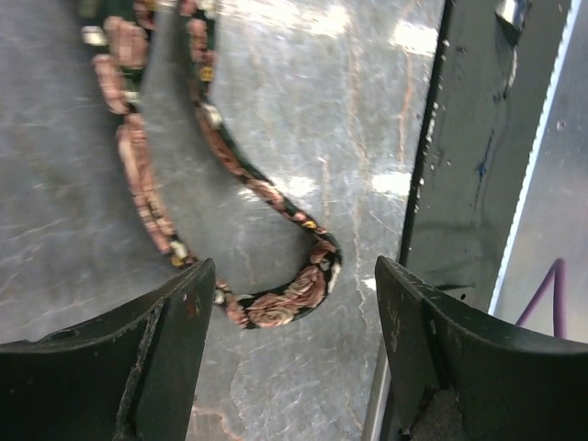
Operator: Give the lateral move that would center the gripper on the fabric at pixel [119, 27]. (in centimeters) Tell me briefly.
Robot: Something like 7.1 cm left.
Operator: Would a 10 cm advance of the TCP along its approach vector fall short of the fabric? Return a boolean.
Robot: false
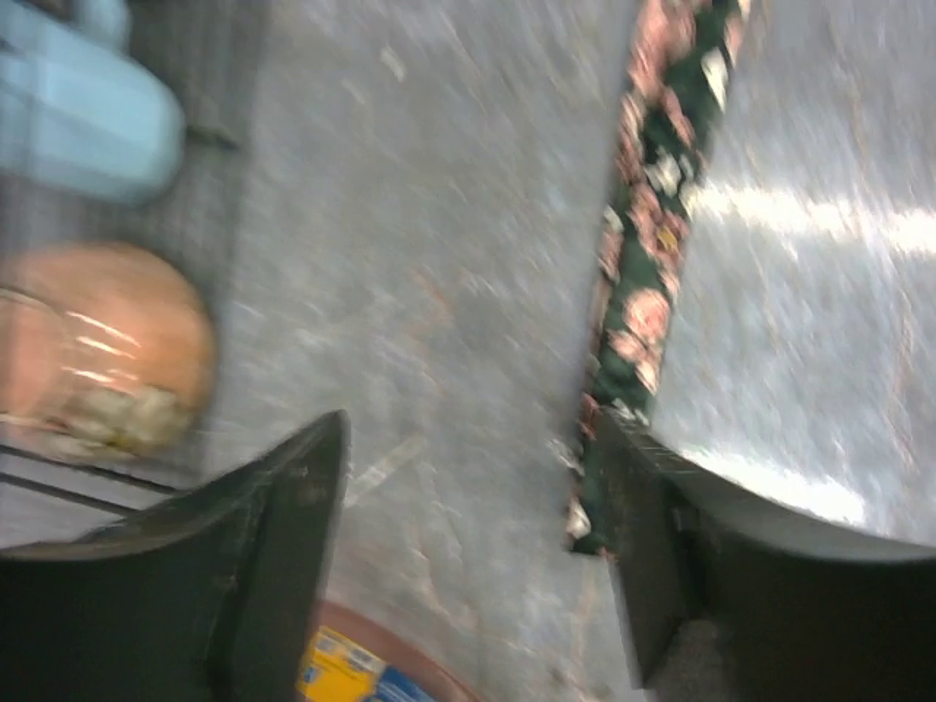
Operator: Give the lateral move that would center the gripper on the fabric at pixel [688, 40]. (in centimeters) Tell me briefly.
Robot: Something like 10.8 cm right.
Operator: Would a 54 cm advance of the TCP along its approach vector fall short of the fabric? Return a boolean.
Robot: false
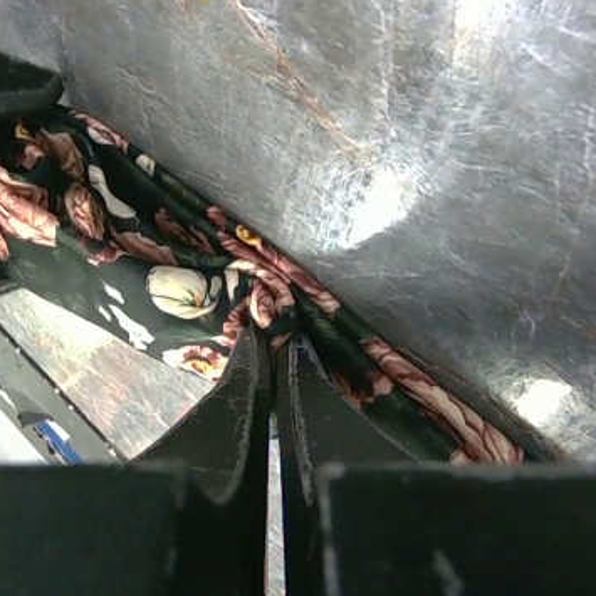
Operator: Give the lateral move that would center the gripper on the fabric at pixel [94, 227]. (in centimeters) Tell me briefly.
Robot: Something like 4.2 cm left.
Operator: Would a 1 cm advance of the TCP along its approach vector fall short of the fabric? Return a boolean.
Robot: true
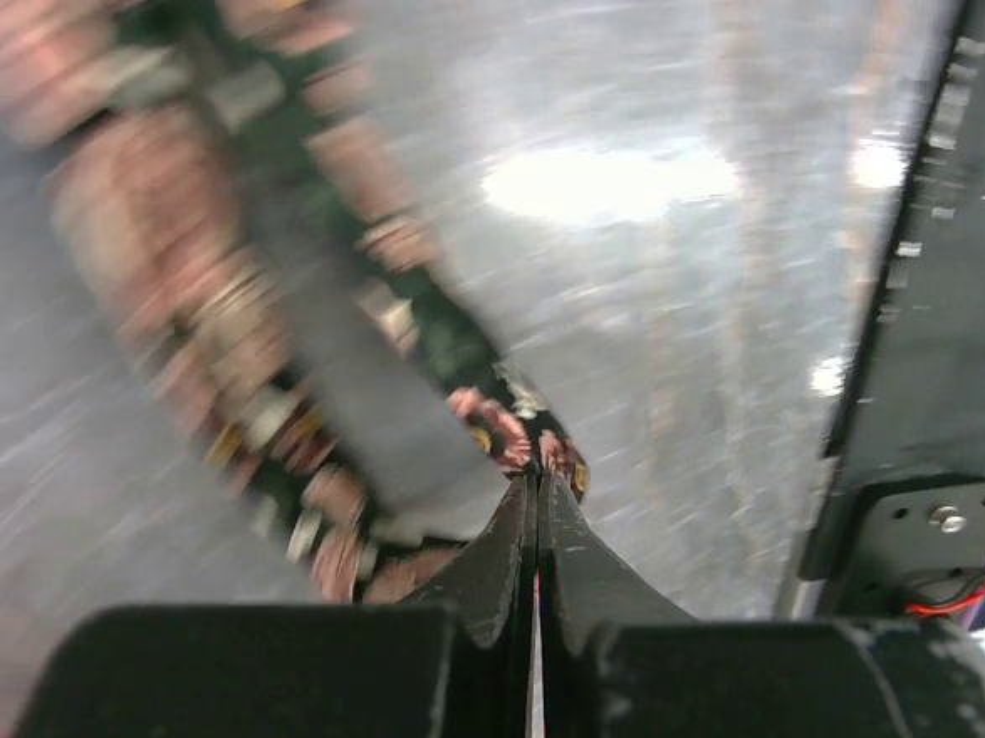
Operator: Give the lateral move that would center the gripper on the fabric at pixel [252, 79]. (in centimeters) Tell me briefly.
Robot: Something like 6.3 cm left.
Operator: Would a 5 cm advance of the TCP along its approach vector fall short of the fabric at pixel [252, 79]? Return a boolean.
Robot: true
